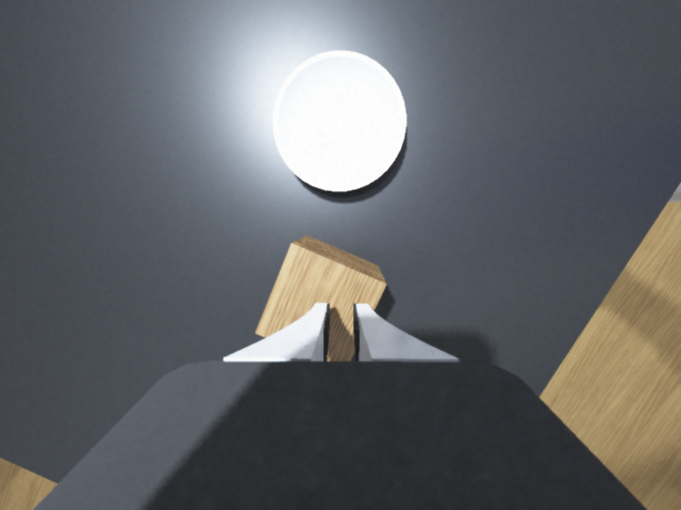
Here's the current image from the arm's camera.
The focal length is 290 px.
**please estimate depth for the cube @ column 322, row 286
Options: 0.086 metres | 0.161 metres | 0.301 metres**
0.161 metres

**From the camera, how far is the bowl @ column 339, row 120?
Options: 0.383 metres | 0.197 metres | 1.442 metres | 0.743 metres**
0.197 metres

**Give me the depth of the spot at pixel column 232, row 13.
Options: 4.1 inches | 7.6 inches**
7.6 inches

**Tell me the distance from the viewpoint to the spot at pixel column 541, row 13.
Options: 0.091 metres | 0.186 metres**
0.186 metres

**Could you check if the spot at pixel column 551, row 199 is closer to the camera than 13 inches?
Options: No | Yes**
Yes

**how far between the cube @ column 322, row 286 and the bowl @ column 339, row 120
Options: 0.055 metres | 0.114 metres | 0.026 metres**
0.114 metres

